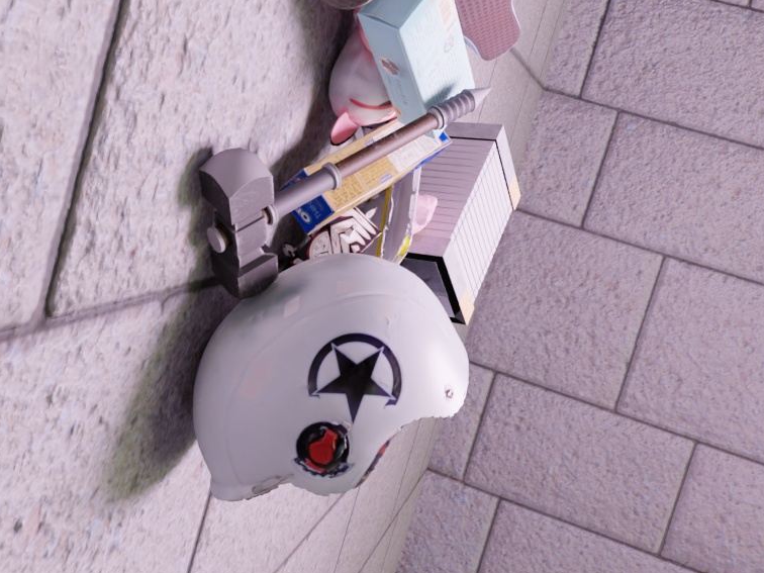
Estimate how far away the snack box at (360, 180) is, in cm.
96.0
